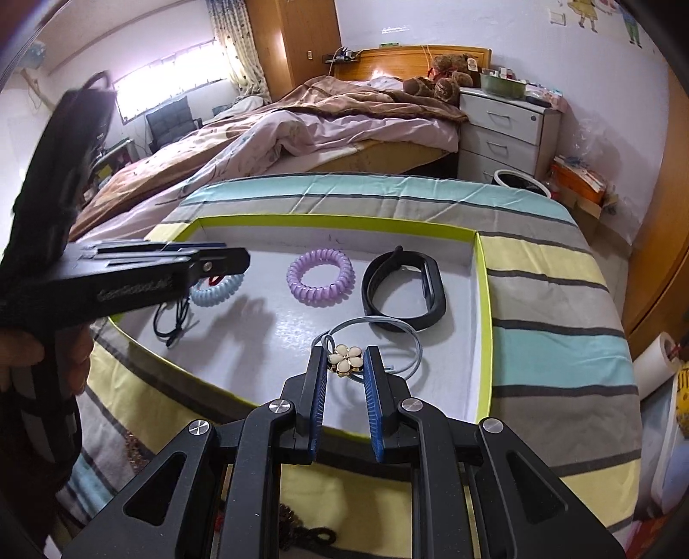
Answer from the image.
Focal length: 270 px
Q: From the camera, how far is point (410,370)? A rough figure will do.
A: 6 in
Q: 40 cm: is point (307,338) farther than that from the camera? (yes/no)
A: No
